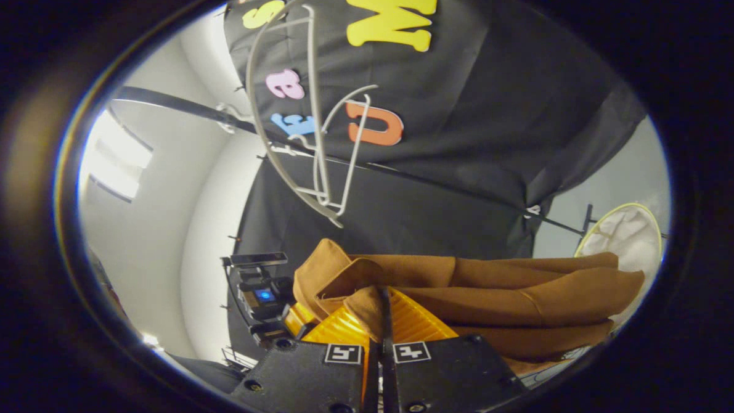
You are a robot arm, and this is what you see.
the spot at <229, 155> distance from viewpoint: 65.2 inches
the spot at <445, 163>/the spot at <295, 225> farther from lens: the spot at <295, 225>
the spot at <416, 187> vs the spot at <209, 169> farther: the spot at <209, 169>
